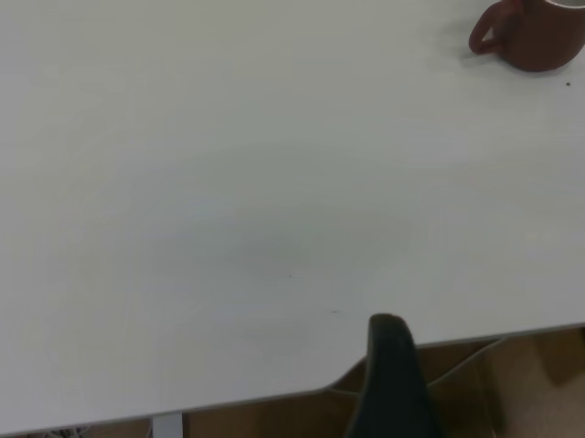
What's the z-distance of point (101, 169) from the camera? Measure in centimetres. About 52.9 cm
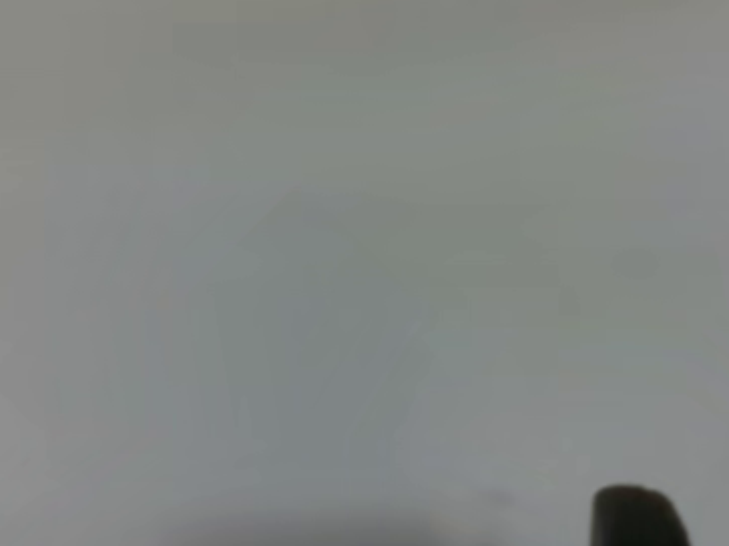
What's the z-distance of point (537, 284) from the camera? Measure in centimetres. About 46.5 cm
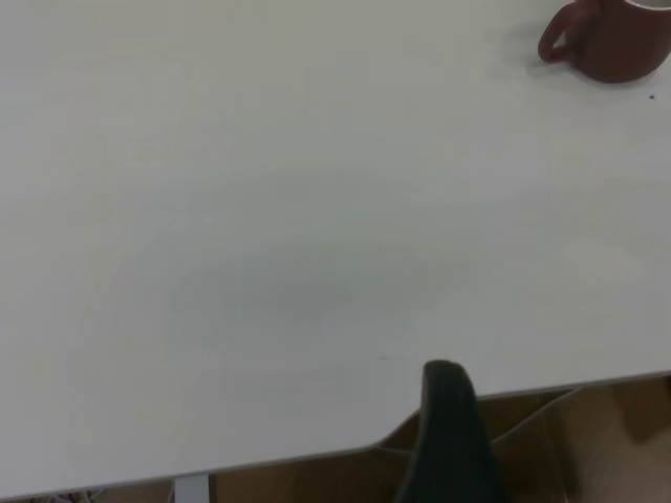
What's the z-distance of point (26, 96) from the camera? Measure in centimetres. About 57.1 cm
